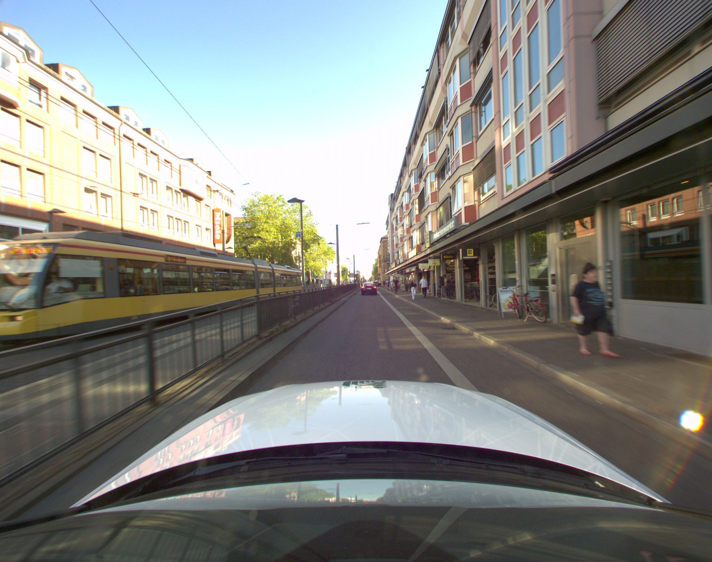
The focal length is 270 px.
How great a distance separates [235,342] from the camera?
528 cm

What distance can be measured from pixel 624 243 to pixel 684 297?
1.72m

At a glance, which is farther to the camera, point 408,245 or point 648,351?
point 408,245

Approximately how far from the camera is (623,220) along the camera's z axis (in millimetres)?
5816

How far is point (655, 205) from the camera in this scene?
5.82 m

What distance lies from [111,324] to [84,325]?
28.1 inches

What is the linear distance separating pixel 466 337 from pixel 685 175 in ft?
16.3

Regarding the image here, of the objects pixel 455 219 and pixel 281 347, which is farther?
pixel 455 219

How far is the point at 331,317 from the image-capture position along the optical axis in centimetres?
1208

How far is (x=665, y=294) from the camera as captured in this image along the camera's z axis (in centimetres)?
581

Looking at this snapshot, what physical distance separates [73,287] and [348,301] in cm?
1572

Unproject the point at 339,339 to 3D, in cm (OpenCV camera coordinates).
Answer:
(-57, 160, 720)

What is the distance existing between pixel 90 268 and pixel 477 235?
514 inches

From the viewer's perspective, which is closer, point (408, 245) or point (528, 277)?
point (528, 277)

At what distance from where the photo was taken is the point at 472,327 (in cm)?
870

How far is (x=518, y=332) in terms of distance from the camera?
7.05 meters

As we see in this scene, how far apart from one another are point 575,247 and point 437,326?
438cm

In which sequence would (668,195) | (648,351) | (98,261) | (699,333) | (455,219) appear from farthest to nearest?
1. (455,219)
2. (98,261)
3. (668,195)
4. (648,351)
5. (699,333)

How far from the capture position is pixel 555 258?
296 inches

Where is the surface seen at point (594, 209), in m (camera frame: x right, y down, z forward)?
(5.27, -1.55, 6.00)

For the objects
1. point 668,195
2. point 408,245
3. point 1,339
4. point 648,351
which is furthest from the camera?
point 408,245

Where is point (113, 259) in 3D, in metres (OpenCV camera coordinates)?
(-7.97, -0.63, 8.58)

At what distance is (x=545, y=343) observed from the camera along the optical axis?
5877 mm
